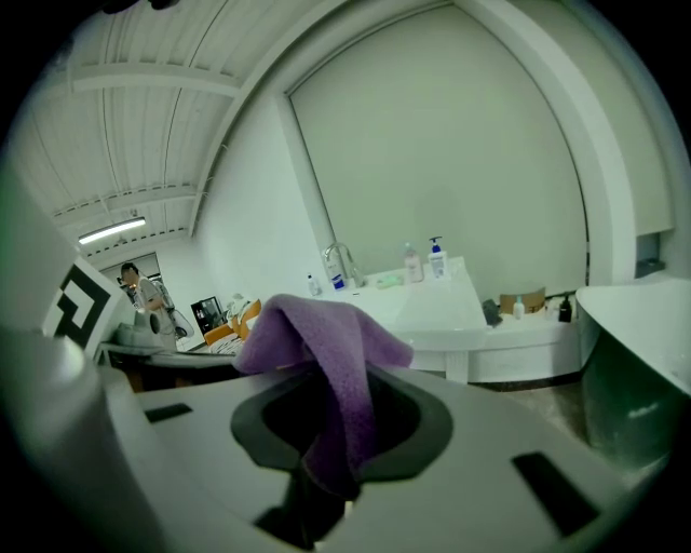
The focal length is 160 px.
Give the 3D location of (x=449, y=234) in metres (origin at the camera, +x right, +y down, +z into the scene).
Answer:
(0.546, -0.232, 0.768)

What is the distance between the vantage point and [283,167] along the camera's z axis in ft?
3.26

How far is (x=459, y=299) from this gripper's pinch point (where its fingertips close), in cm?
38.3

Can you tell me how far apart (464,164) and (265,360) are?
104.1 cm

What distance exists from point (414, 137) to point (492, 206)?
21.64 inches

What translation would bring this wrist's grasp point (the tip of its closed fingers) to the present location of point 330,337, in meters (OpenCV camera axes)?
(-0.002, -0.021, -0.020)

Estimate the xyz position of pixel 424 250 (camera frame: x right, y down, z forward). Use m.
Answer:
(0.440, -0.160, 0.861)

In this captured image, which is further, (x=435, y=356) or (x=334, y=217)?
(x=334, y=217)

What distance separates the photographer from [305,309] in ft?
0.31

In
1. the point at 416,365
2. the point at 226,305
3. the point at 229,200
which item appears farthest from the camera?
the point at 226,305

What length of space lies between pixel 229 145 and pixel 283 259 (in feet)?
5.40

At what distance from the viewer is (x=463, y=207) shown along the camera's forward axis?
0.69 metres

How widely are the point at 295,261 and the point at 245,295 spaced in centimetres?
125.0

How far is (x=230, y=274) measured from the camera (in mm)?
2085

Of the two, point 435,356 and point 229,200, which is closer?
point 435,356

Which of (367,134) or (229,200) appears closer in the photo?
(367,134)

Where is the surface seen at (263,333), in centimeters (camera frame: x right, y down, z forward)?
(-5.7, 3.8, 10.3)

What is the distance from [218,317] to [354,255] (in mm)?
3681

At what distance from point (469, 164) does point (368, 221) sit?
64.5cm

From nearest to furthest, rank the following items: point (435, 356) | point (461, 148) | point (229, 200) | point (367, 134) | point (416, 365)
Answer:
point (435, 356) < point (416, 365) < point (461, 148) < point (367, 134) < point (229, 200)

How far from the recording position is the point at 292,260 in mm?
1200

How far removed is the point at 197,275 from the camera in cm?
308.1

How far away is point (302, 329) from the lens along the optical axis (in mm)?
90

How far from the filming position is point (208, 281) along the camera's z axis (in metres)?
3.17

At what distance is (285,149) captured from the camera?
93.8 cm

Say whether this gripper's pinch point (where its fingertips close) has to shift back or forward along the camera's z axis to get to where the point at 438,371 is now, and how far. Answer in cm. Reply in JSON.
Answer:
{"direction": "forward", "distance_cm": 22.2}

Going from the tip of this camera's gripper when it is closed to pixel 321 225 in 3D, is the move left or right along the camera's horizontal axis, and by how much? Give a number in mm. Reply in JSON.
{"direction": "left", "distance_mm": 167}
